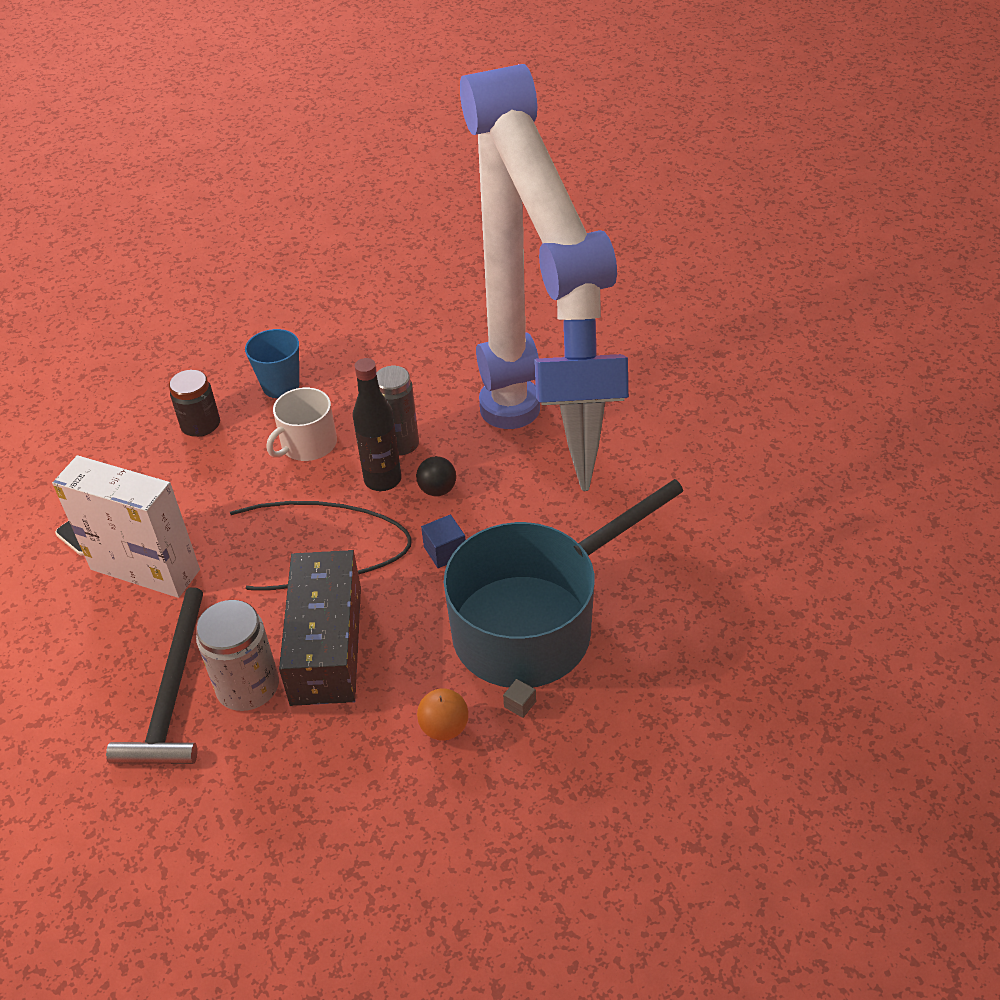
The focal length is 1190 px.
The jar @ column 194, row 403 — depth? (Unit: m) Round it.
around 1.9 m
Say which is more distant from the camera: the box @ column 321, row 628 or the point at column 346, row 374.
the point at column 346, row 374
What depth would a depth sensor at the camera report for the point at column 562, row 480? (Unit: m) Round it.
around 1.9 m
How far does the camera sit from the block @ column 442, row 539? (Unit: m) Round it.
around 1.7 m
how far apart the jar @ column 194, row 403 and the block @ column 442, row 539
(Unit: m) Round it.
around 0.5 m
